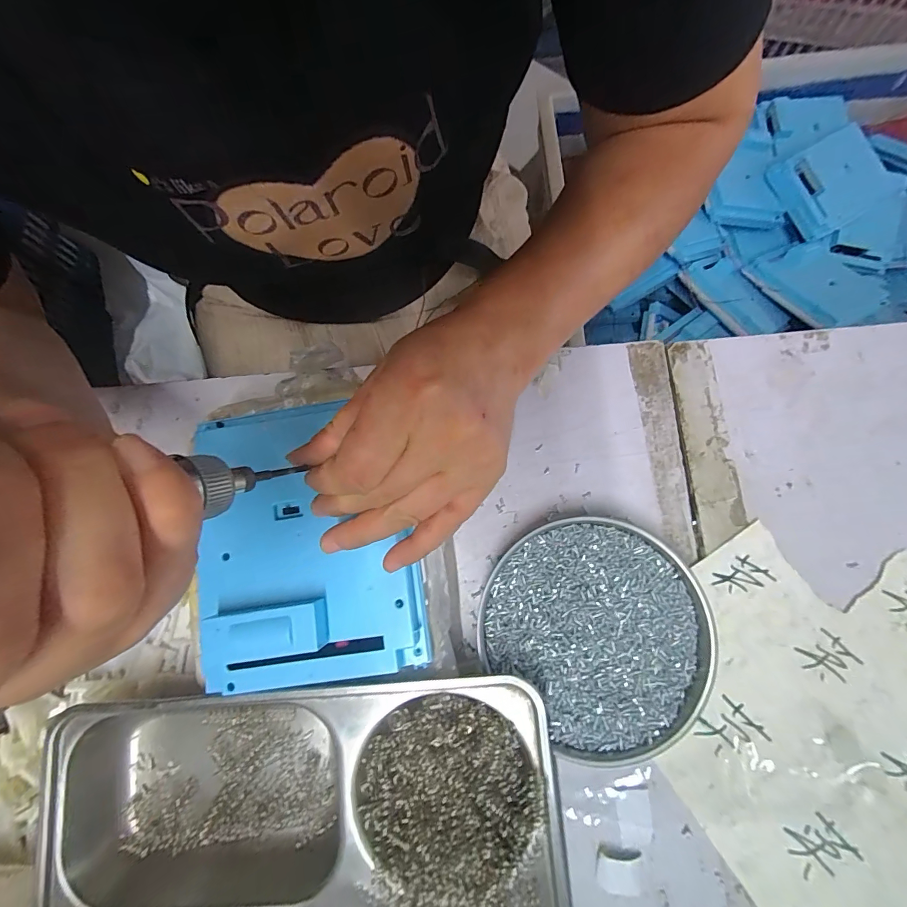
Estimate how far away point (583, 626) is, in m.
0.24
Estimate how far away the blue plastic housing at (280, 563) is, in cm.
23.4
